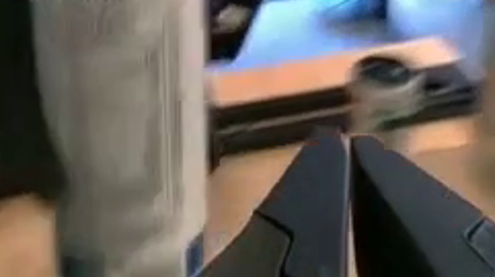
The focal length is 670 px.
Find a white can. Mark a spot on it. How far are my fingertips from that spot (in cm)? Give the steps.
Where the fingertips would meet: at (363, 155), depth ≈ 10.9 cm
White can: at (383, 76), depth ≈ 56.7 cm
Ahead = object depth − fingertip depth = 56.7 − 10.9 = 45.8 cm
Right of the fingertips ≈ 6.1 cm
Down from the fingertips ≈ 1.1 cm
Total distance = √(ahead² + right² + down²) = √(45.8² + 6.1² + 1.1²) = 46.2 cm
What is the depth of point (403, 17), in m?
2.922
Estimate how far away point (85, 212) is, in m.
0.237
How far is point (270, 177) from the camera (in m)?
0.693
